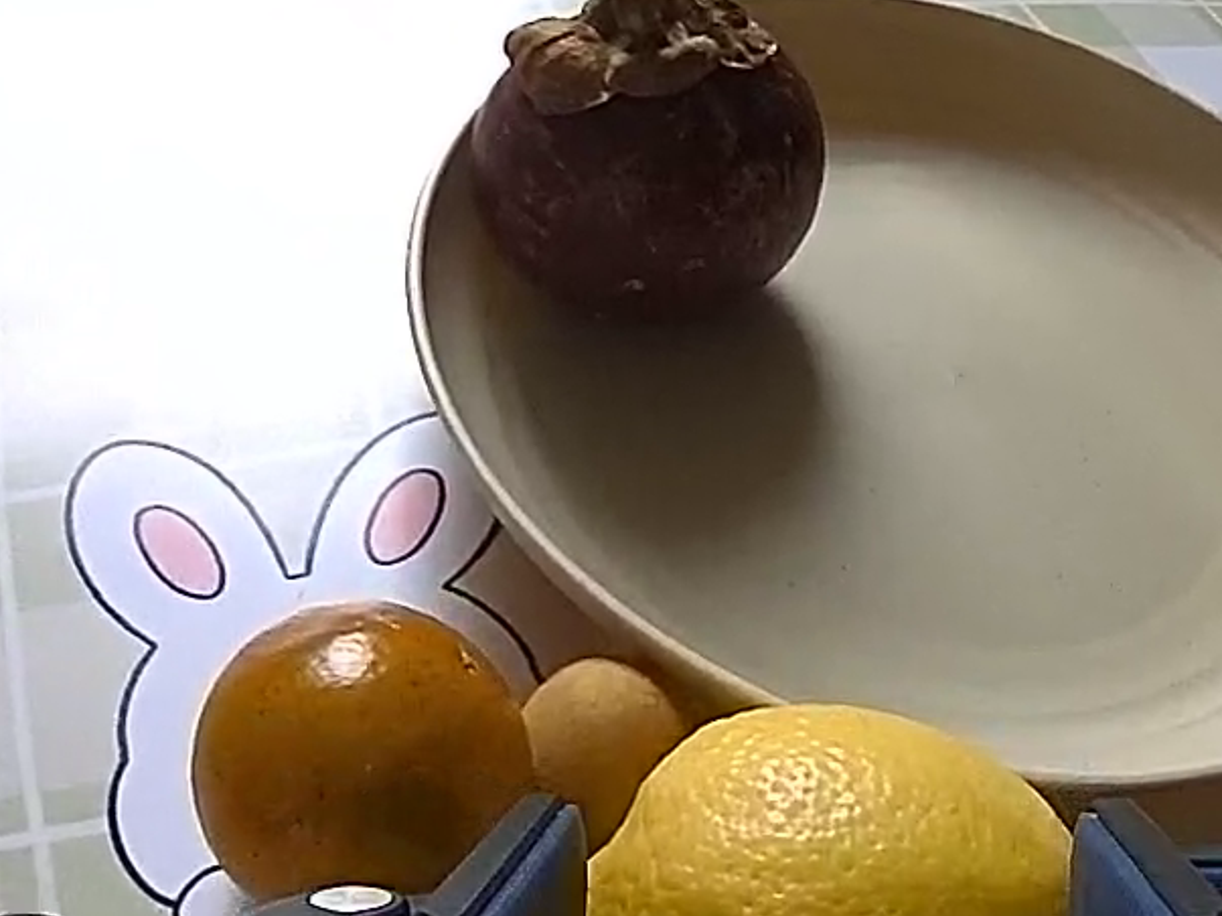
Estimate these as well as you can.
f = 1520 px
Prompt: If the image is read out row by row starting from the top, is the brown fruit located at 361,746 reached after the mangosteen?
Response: Yes

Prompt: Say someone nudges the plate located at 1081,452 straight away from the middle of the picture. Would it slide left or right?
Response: Right

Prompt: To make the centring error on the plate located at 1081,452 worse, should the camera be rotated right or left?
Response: Left

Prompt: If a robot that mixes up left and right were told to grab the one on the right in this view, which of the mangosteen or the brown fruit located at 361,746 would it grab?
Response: The brown fruit

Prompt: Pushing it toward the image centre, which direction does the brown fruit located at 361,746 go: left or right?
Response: Right

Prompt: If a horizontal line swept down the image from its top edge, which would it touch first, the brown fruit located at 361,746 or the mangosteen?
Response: The mangosteen

